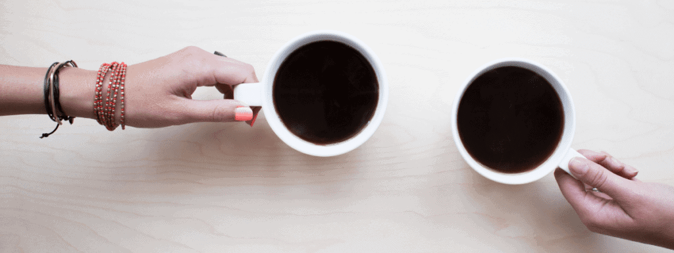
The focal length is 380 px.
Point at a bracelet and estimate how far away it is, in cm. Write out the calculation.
Pixel: (54, 95)
Edges: (52, 133), (56, 62)
Apparent size = √((56 - 52)² + (133 - 62)²) = 71 px
Actual size ≈ 6.1 cm
Distance from the camera = focal length · actual size / apparent size = 380 · 6.1 / 71 = 32.6 cm
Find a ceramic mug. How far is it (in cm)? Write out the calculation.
Pixel: (268, 99)
Edges: (233, 93), (388, 96)
Apparent size = √((388 - 233)² + (96 - 93)²) = 155 px
Actual size ≈ 12.6 cm
Distance from the camera = focal length · actual size / apparent size = 380 · 12.6 / 155 = 30.9 cm
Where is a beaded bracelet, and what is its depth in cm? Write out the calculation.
Pixel: (112, 90)
Edges: (107, 129), (113, 62)
Apparent size = √((113 - 107)² + (129 - 62)²) = 67 px
Actual size ≈ 5.7 cm
Distance from the camera = focal length · actual size / apparent size = 380 · 5.7 / 67 = 32.3 cm
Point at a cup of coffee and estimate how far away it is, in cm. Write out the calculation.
Pixel: (321, 92)
Edges: (233, 96), (388, 91)
Apparent size = √((388 - 233)² + (96 - 91)²) = 155 px
Actual size ≈ 13.2 cm
Distance from the camera = focal length · actual size / apparent size = 380 · 13.2 / 155 = 32.4 cm
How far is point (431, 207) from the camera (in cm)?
38.7
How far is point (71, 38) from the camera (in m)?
0.40
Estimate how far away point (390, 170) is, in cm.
38.5
